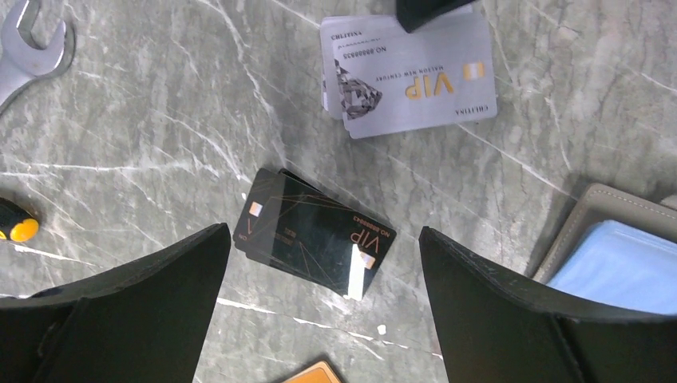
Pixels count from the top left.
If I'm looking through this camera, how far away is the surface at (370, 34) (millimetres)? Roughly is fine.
205 mm

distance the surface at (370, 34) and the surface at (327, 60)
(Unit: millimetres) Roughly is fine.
30 mm

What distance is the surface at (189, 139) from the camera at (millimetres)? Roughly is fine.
233 mm

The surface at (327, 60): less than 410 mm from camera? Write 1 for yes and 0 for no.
1

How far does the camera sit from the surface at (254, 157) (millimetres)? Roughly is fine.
229 mm

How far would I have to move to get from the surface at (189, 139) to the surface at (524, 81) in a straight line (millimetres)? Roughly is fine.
214 mm

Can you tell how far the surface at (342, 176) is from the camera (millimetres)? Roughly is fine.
223 mm

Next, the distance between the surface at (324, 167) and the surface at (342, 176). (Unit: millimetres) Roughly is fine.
13 mm

